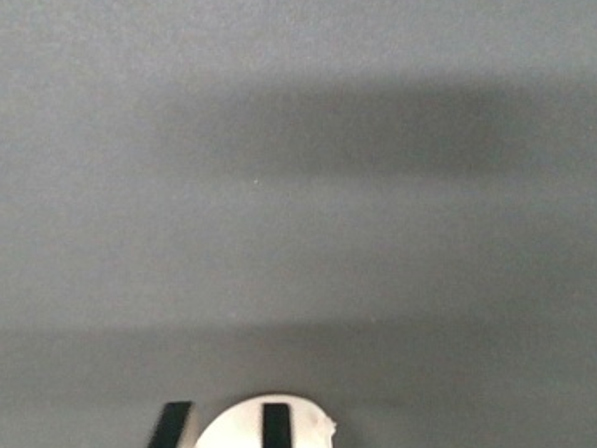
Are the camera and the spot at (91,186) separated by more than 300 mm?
Nope

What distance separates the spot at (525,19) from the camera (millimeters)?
Its depth is about 197 mm.

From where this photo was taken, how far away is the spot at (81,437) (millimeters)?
Approximately 240 mm.

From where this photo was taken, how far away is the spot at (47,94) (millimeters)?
Close to 201 mm.

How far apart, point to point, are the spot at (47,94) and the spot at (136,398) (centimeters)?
Close to 11.2 cm.

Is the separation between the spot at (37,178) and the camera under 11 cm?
Nope

